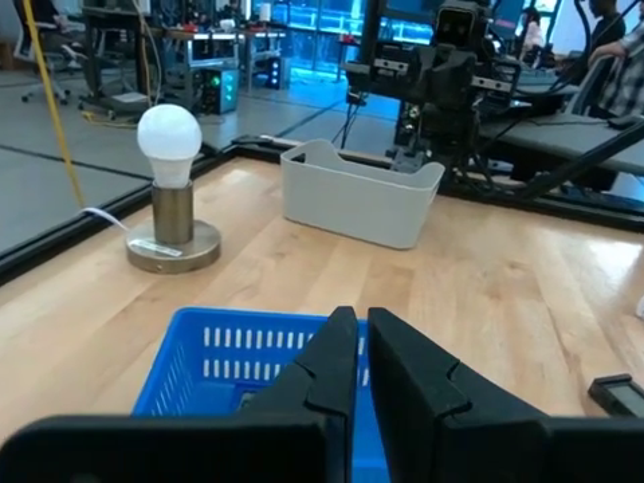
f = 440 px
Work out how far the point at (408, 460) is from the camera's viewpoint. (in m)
The distance from the camera to the point at (408, 460) is 0.073 metres.

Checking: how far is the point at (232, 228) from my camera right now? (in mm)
The camera sees the point at (232, 228) at a depth of 534 millimetres.

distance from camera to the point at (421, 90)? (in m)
The point at (421, 90) has a depth from the camera of 0.544 metres.

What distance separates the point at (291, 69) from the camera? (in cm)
The camera sees the point at (291, 69) at a depth of 509.7 centimetres.

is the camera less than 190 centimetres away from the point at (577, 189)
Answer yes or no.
yes

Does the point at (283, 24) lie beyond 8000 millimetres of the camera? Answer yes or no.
no

